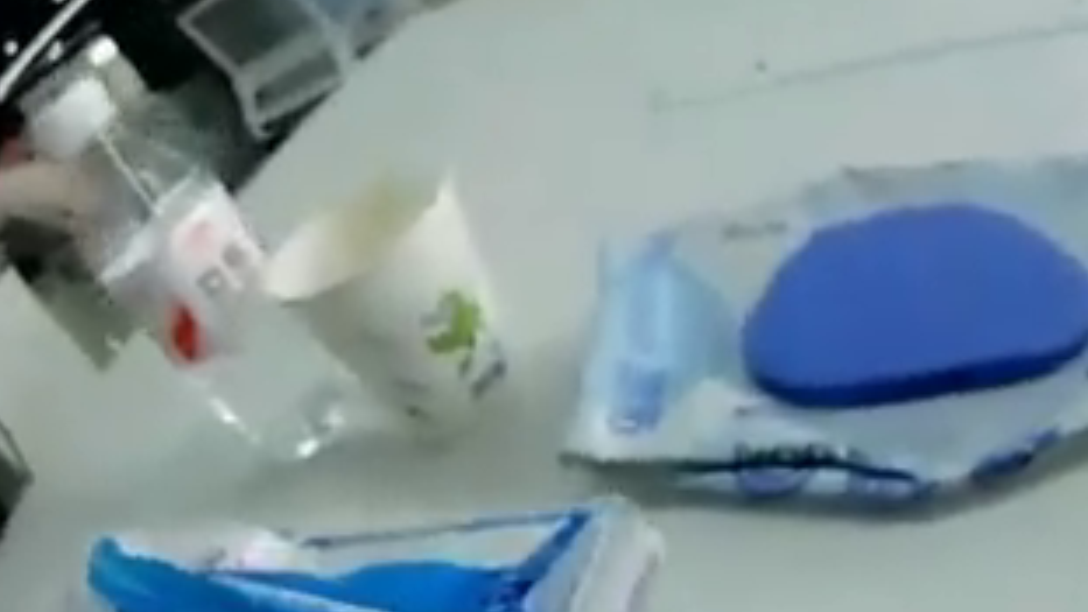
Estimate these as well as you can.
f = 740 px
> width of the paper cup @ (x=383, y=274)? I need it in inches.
About 2.3 inches
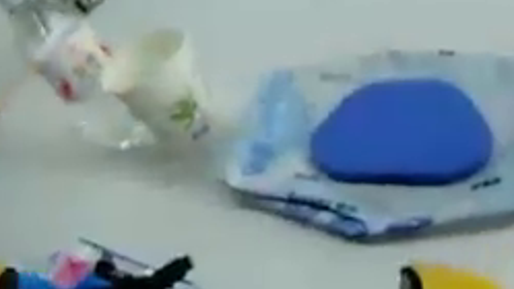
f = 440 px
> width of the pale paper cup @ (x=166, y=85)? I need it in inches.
About 2.1 inches
